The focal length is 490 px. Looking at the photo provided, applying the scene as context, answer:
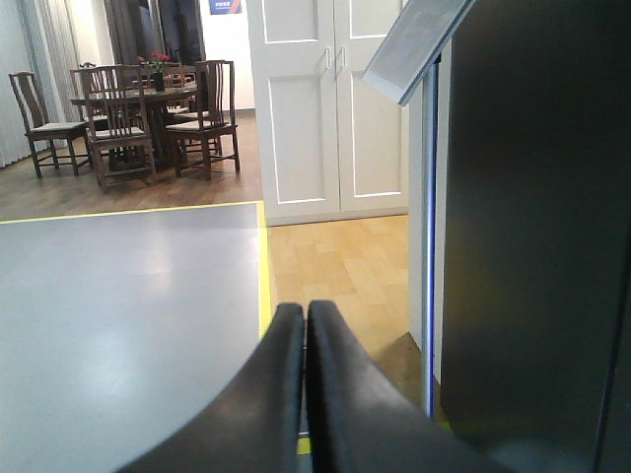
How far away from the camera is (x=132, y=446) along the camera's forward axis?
1.26 m

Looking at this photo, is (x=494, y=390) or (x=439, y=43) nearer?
(x=439, y=43)

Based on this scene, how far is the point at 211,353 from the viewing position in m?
1.54

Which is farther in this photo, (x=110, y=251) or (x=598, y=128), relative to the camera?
(x=110, y=251)

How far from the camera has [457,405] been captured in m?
1.18

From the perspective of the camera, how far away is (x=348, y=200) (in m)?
2.51

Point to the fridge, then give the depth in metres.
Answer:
(531, 196), 0.780 metres

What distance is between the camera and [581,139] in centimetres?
65.5

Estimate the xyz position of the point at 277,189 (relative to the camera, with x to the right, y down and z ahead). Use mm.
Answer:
(-127, -158, 2485)

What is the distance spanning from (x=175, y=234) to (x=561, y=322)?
207.3 cm

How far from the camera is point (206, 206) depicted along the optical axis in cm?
284.7

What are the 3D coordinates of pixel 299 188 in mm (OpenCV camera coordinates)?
(-16, -164, 2488)

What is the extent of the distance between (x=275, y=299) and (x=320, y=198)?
794 millimetres

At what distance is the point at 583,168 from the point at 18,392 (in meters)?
1.62

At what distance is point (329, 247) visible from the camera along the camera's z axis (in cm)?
223.6

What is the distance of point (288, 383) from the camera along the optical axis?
0.08 metres

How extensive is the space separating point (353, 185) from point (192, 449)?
2470mm
